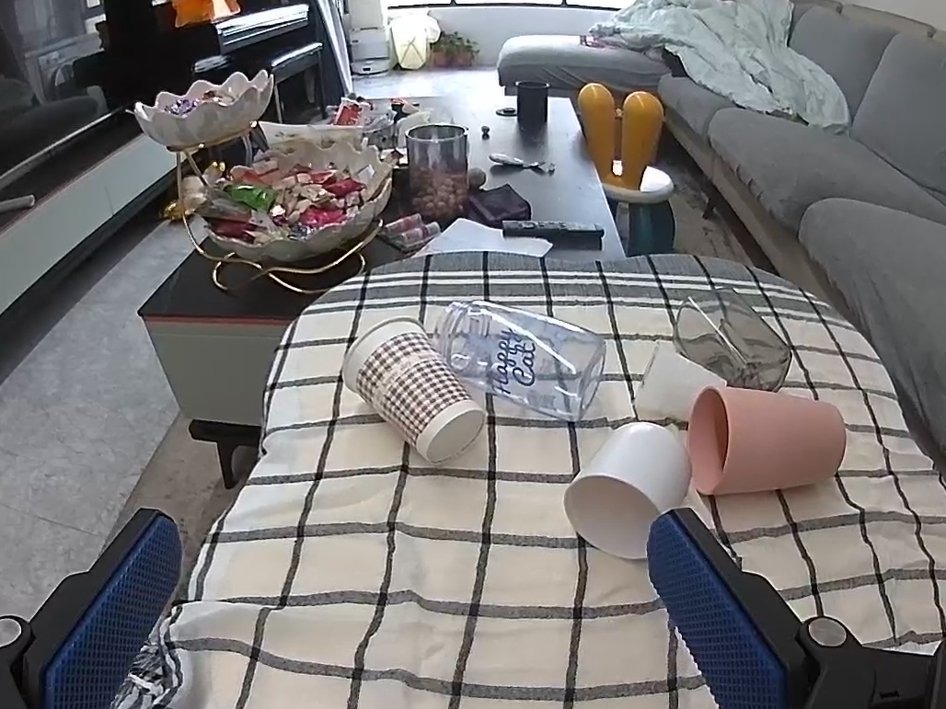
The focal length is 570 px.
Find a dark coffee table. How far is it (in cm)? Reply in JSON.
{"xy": [513, 170], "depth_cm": 108.1}
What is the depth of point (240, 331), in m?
0.733
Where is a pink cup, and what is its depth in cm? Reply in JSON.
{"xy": [767, 440], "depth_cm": 30.5}
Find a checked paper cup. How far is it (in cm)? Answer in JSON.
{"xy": [410, 387], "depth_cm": 37.7}
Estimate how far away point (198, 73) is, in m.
2.075
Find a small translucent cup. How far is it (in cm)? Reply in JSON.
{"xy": [667, 380], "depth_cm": 38.6}
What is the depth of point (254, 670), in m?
0.274
